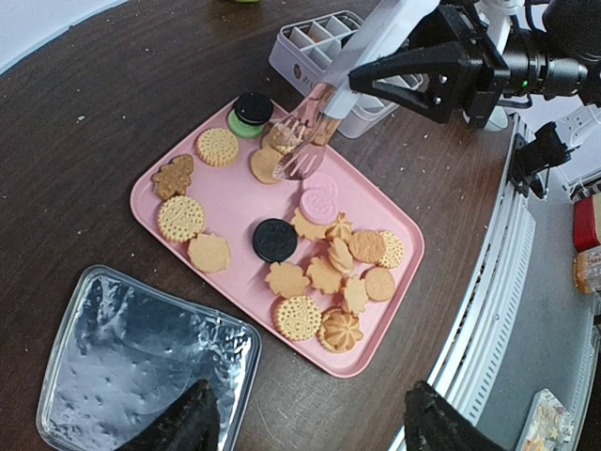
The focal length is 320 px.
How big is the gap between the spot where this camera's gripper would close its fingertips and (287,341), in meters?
0.209

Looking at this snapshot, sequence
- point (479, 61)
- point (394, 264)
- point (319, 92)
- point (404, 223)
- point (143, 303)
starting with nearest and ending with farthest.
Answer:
1. point (479, 61)
2. point (319, 92)
3. point (143, 303)
4. point (394, 264)
5. point (404, 223)

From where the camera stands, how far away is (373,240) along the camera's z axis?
14.28 inches

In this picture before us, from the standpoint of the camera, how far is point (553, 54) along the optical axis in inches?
6.49

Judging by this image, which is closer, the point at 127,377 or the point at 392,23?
the point at 392,23

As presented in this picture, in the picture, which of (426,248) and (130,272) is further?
(426,248)

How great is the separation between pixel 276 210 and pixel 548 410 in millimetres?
592

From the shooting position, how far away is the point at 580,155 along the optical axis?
0.638 metres

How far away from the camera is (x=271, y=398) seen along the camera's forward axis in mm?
282

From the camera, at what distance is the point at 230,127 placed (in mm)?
346

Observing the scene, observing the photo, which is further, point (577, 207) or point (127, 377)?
point (577, 207)

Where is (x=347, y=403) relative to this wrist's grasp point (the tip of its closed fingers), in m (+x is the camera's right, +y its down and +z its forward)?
(0.041, 0.129, 0.215)

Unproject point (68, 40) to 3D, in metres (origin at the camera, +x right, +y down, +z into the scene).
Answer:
(-0.345, -0.278, 0.303)

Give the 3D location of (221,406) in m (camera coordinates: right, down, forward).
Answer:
(-0.083, 0.161, 0.261)

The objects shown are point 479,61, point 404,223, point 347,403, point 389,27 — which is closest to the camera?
point 479,61

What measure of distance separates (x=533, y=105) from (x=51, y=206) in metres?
1.021

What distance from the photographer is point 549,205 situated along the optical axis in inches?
24.13

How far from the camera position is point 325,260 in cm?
33.2

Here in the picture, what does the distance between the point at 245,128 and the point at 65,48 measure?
30.5 cm

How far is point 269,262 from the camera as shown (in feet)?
1.039

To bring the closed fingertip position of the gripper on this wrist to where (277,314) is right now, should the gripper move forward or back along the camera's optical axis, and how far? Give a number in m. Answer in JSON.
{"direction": "forward", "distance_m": 0.205}

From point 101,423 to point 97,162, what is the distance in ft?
0.867

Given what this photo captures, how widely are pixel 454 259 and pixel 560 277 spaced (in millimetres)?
370

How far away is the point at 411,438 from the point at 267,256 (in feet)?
0.801

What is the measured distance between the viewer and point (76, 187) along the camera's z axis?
26.8 cm

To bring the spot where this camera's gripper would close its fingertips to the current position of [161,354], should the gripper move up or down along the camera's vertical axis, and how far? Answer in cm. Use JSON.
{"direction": "down", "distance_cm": 5.7}

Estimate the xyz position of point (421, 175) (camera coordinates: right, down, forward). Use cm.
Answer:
(16.9, -9.0, 45.2)
